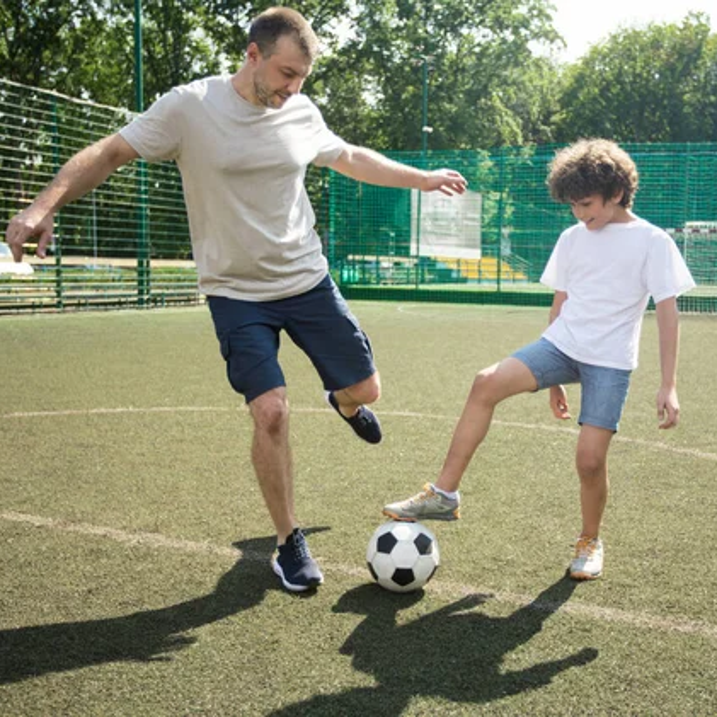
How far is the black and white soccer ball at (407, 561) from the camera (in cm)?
312.1
